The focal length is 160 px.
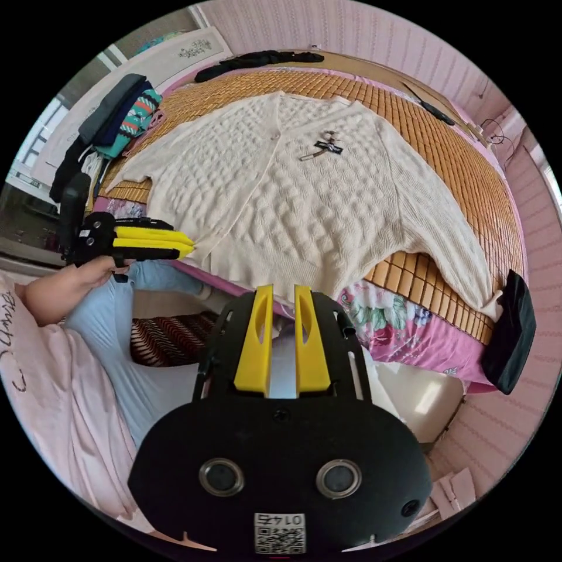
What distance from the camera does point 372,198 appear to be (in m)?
0.202

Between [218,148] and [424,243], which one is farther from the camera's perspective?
[218,148]

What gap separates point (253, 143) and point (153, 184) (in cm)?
24.3

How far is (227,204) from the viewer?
8.80 inches

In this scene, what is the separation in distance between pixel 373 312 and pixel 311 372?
179 mm

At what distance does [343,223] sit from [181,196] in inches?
10.98

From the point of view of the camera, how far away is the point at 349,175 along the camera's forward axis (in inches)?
8.21

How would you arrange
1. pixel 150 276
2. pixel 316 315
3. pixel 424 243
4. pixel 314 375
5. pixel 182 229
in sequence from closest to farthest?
1. pixel 314 375
2. pixel 316 315
3. pixel 424 243
4. pixel 182 229
5. pixel 150 276

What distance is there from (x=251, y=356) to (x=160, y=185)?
15.67 inches

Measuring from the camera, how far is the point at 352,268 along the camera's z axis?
190 millimetres

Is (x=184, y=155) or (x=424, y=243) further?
(x=184, y=155)

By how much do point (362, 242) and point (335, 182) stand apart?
0.103 m

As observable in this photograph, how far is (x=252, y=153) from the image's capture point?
0.232 metres

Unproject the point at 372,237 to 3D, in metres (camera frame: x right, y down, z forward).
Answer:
(0.119, -0.066, 0.194)

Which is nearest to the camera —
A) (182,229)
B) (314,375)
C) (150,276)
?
(314,375)

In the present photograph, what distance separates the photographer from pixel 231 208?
0.222 meters

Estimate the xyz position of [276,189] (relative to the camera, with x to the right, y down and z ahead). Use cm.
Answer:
(-0.9, -14.3, 21.6)

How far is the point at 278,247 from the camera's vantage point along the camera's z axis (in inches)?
8.18

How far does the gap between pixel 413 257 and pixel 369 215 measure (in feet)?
0.303

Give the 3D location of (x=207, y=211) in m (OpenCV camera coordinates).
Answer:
(-0.119, -0.121, 0.227)

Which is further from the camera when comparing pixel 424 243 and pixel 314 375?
pixel 424 243

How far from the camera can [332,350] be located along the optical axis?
0.071m

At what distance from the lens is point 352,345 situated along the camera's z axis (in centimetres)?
7.3
